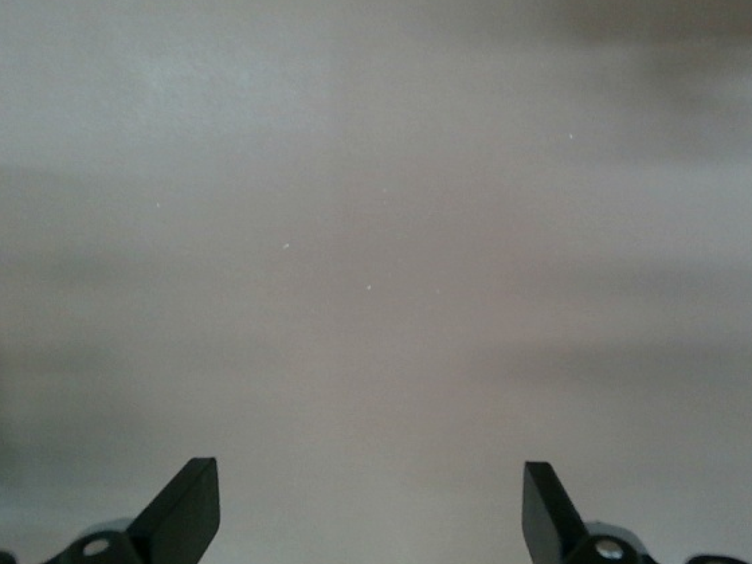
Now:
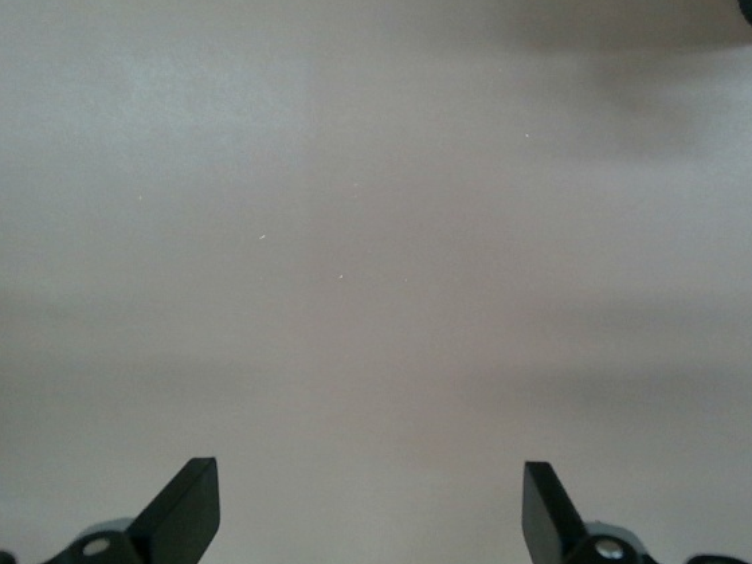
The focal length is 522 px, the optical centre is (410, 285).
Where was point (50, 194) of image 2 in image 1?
[66, 200]
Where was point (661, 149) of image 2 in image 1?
[719, 149]
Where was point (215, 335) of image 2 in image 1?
[238, 346]
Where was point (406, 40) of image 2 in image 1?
[439, 33]
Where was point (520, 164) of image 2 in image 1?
[562, 167]
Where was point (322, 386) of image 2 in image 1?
[350, 398]
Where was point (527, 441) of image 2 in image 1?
[563, 457]
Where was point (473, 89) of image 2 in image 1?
[512, 85]
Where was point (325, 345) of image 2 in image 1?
[352, 357]
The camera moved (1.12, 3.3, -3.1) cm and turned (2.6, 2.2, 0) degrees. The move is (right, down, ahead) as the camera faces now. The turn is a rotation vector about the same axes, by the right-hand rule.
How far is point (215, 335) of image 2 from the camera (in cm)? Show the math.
Same point in image 1: (238, 346)
Lens distortion: small
Without the rotation = (238, 346) rotated by (-2.6, -2.2, 0) degrees = (214, 371)
Shift in y = 371 - 335 = 36 px
Pixels from centre = 371 - 285 = 86 px
Depth = (focal length * move down - pixels from centre * move ahead) / shift = (522 * 3.3 - 86 * (-3.1)) / 36 = (1722.6 - (-266.6)) / 36 = 1989.2 / 36 = 55.3 cm
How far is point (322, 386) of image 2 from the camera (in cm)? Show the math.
Same point in image 1: (350, 398)
Lens distortion: small
Without the rotation = (350, 398) rotated by (-2.6, -2.2, 0) degrees = (329, 424)
Shift in y = 424 - 386 = 38 px
Pixels from centre = 424 - 285 = 139 px
Depth = (focal length * move down - pixels from centre * move ahead) / shift = (522 * 3.3 - 139 * (-3.1)) / 38 = (1722.6 - (-430.9)) / 38 = 2153.5 / 38 = 56.7 cm
